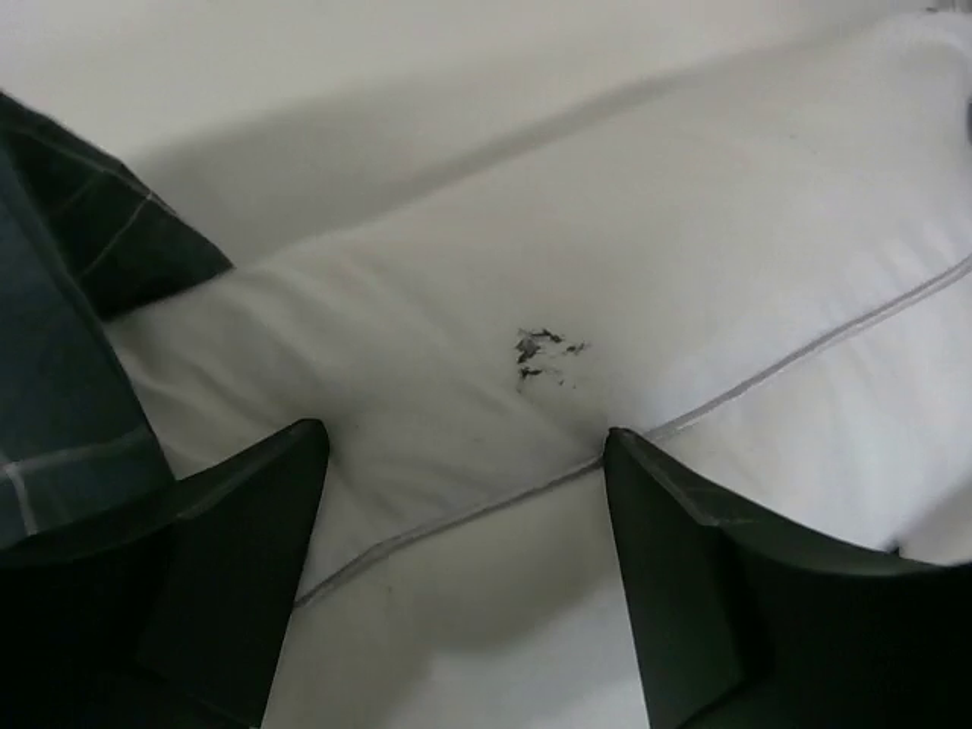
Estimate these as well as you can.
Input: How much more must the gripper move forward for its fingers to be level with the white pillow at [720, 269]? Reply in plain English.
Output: Along where the gripper points, the separation between its tips and the white pillow at [720, 269] is 4.4 cm.
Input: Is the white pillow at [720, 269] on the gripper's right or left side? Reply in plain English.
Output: The side of the gripper that the white pillow at [720, 269] is on is the right.
